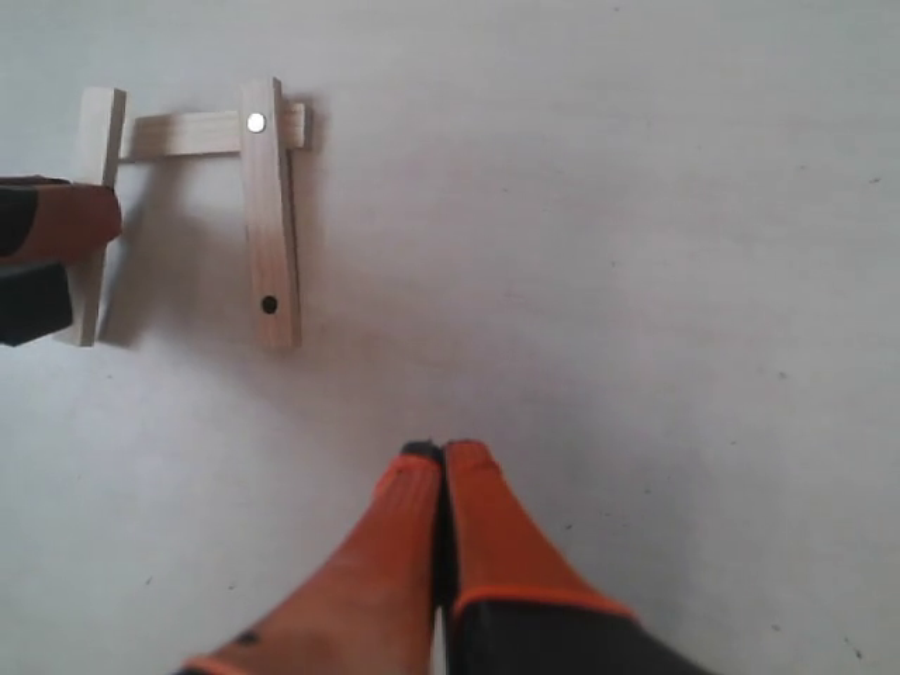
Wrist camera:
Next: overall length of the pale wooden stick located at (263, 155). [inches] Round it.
Around 4 inches long.
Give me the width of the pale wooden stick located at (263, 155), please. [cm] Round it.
Best guess: 2 centimeters.
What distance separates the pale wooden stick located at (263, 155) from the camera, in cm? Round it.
Depth: 28 centimeters.
